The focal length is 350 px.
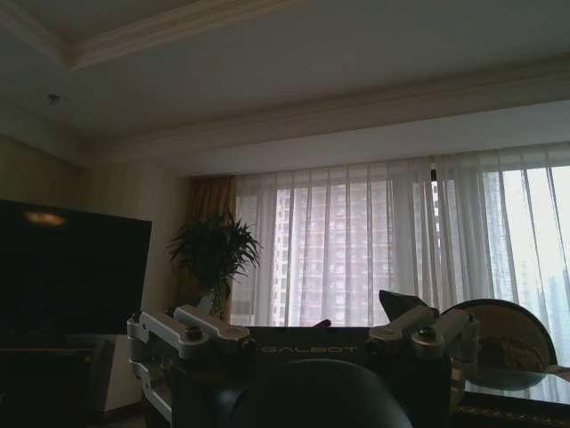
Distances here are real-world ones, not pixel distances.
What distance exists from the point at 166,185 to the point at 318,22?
2.194 meters

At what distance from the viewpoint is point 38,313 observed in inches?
97.72

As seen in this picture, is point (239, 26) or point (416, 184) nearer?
point (239, 26)

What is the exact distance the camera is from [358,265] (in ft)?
10.101

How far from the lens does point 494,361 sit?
5.908 feet

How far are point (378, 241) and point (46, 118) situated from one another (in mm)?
3076

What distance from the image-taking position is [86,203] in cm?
335.2

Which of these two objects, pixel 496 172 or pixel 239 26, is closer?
pixel 239 26

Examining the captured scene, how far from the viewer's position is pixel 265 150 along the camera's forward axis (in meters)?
2.920

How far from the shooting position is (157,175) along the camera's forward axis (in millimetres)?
3314

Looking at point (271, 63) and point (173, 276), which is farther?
point (173, 276)

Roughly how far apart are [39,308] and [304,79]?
2477 millimetres

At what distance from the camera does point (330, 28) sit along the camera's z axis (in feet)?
6.133

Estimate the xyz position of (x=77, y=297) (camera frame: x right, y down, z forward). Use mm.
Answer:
(-1536, 613, 2604)

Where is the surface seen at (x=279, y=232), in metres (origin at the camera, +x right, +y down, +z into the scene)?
(-0.019, 0.160, 3.451)

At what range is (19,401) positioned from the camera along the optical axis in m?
2.191

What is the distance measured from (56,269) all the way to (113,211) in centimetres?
76.5

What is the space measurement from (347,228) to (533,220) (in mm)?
1443

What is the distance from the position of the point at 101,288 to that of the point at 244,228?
1.209 meters

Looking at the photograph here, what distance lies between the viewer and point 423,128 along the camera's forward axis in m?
2.431

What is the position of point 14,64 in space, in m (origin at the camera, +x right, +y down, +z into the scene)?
(-1.748, -0.993, 2.269)
